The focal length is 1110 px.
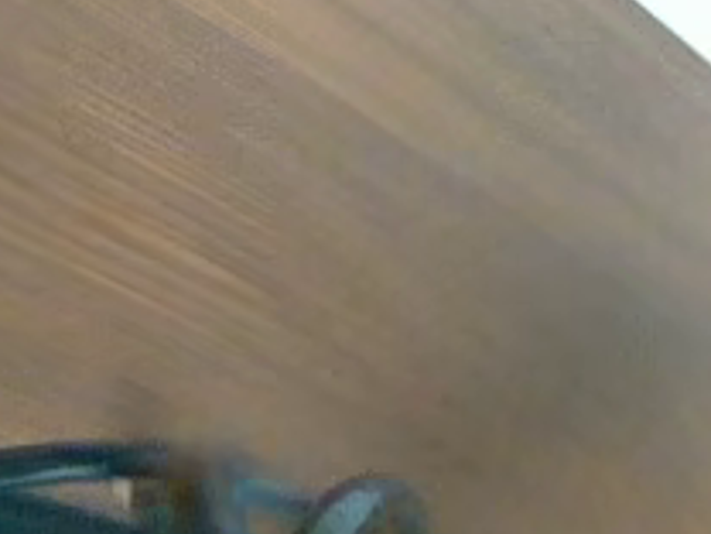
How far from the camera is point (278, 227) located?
0.377m

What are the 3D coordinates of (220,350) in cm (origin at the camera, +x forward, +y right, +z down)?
(34.9, -4.3, 2.7)

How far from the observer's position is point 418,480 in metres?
0.390

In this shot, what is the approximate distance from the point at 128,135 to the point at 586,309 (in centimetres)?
21.8

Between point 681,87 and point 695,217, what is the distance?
6.7 cm

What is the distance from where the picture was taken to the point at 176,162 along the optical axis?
0.356m

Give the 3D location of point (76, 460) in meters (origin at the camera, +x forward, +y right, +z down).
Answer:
(0.309, -0.080, 0.055)

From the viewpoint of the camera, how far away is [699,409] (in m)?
0.508

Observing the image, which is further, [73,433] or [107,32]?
[107,32]

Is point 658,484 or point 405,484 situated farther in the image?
point 658,484

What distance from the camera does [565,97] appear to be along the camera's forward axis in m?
0.499

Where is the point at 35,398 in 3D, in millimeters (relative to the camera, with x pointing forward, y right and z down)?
(306, -90, 37)

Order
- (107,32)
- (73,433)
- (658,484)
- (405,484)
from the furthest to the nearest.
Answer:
1. (658,484)
2. (405,484)
3. (107,32)
4. (73,433)

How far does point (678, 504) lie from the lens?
0.483 m

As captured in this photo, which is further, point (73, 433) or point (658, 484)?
point (658, 484)

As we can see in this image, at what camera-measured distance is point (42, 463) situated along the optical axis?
30.3cm

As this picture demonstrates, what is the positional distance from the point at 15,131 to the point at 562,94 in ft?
0.854

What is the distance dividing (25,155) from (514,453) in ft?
0.705

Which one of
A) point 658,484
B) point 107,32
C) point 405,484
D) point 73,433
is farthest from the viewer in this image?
point 658,484

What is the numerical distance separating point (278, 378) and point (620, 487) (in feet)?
0.573

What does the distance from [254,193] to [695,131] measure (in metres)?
0.276

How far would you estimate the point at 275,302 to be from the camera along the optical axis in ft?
1.208

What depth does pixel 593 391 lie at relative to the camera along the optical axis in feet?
1.518
